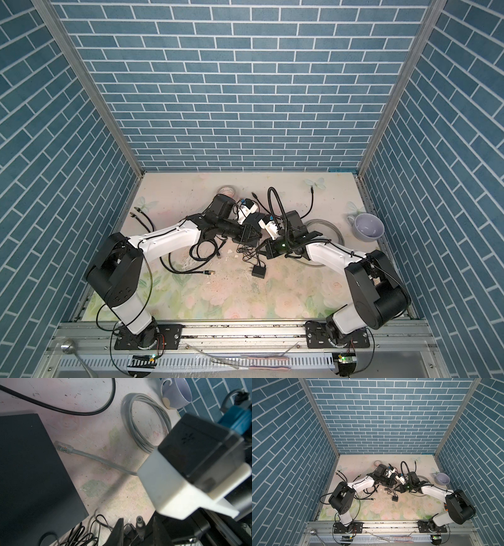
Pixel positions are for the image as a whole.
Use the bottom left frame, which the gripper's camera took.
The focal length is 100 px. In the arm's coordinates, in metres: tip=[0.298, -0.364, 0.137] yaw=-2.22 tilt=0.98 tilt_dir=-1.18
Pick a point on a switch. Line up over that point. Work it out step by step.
Switch: at (25, 465)
Where the gripper would land: (95, 511)
Gap right in the image ~ -0.101 m
Gap up in the image ~ 0.058 m
Image right, in the arm's axes = (cos(yaw), sin(yaw)) = (cos(-2.22), sin(-2.22)) = (-0.605, -0.797)
Image up, in the arm's axes = (-sin(yaw), cos(yaw)) = (0.797, -0.605)
Move = gap right * image right + gap up * image up = -0.101 * (-0.605, -0.797) + 0.058 * (0.797, -0.605) = (0.107, 0.045) m
Target = tip + move = (0.298, -0.364) + (0.107, 0.045) = (0.405, -0.319) m
Length of the move = sqrt(0.107**2 + 0.045**2) = 0.116 m
Lined up before the move (within 0.02 m)? 0.116 >= 0.02, so no
